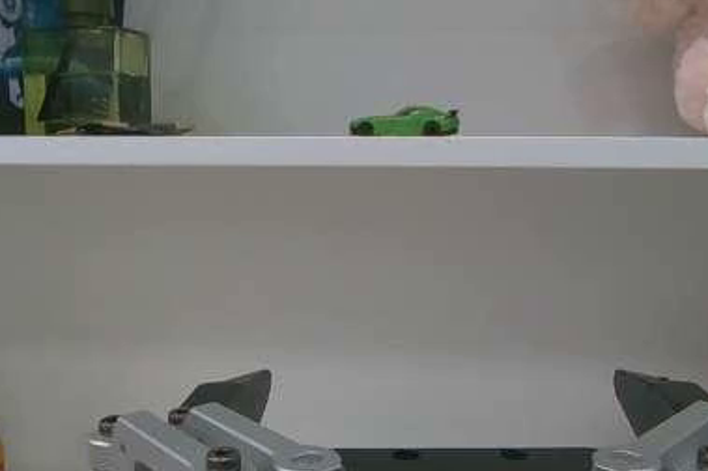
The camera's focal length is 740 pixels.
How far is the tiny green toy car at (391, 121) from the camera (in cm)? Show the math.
Actual size ≈ 8.1 cm
Edges: (350, 121), (458, 121)
Size in the image = 458 - 350 = 108 px
Distance from the camera = focal length · actual size / size in the image = 740 · 8.1 / 108 = 55.5 cm
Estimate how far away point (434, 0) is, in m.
0.672
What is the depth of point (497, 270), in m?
0.689
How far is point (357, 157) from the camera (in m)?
0.449
